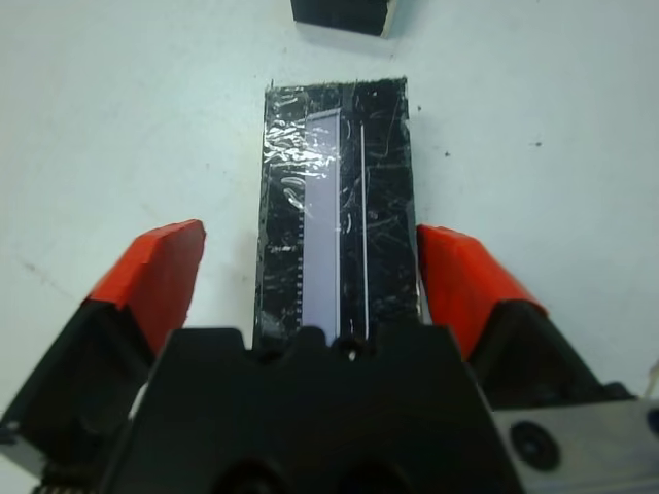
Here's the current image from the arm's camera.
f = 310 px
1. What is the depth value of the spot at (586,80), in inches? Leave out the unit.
5.2
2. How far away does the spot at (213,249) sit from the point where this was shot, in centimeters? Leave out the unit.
13.6
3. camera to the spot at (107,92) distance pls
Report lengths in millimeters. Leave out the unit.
160
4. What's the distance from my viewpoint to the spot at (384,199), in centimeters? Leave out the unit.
10.2
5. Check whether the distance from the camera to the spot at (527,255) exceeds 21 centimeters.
nope
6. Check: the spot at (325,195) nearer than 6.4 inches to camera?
yep
